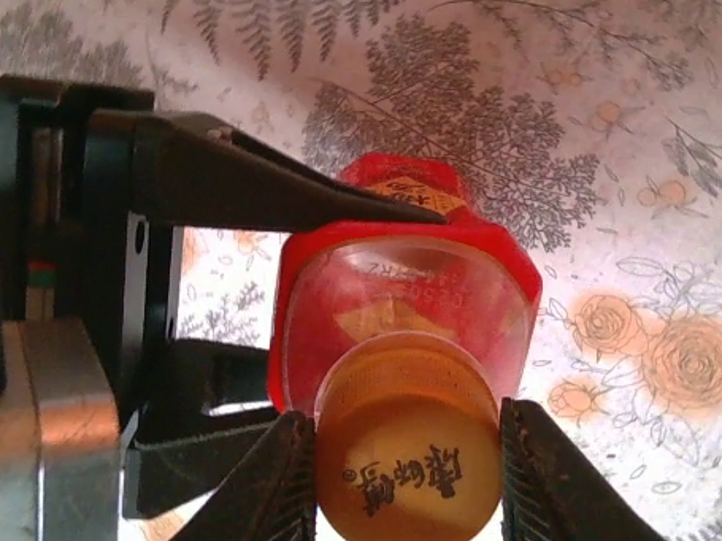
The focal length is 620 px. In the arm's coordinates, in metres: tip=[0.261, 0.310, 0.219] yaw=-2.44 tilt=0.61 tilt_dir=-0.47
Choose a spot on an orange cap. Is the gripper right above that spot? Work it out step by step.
Orange cap: pixel (407, 471)
Where the gripper would land: (405, 437)
Error right in the picture ~ 0.000 m
Error up in the picture ~ -0.004 m
Picture right, in the arm's axes = (cos(yaw), sin(yaw)) = (cos(-2.44), sin(-2.44)) = (-0.764, -0.645)
Picture up, in the arm's axes = (-sin(yaw), cos(yaw)) = (0.645, -0.764)
Move = error right * picture right + error up * picture up = 0.000 * (-0.764, -0.645) + (-0.004) * (0.645, -0.764) = (-0.003, 0.003) m
New position = tip + move = (0.261, 0.310) + (-0.003, 0.003) = (0.258, 0.313) m
Length of the move = sqrt((-0.003)**2 + 0.003**2) = 0.004 m
Lined up (within 0.02 m)? 0.004 < 0.02, so yes
